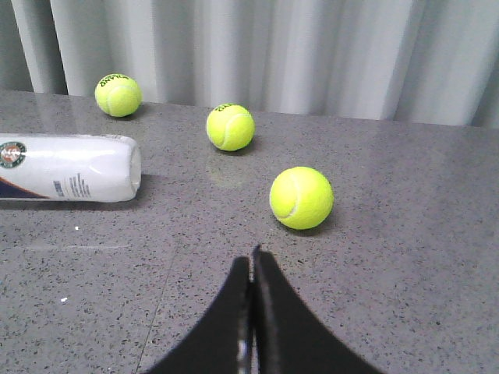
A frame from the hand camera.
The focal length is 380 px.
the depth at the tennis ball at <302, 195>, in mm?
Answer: The tennis ball at <302, 195> sits about 378 mm away.
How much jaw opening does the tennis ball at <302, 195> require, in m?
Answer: Maybe 0.066 m.
